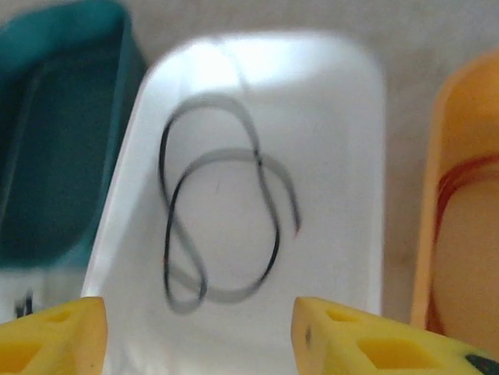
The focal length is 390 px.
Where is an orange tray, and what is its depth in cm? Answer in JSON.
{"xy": [460, 303], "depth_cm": 22.4}
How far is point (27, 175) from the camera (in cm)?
36.4
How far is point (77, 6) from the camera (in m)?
0.35
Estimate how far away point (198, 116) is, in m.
0.33
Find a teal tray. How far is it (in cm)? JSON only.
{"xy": [16, 198], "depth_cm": 35.7}
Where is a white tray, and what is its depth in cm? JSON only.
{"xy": [315, 99], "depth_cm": 30.4}
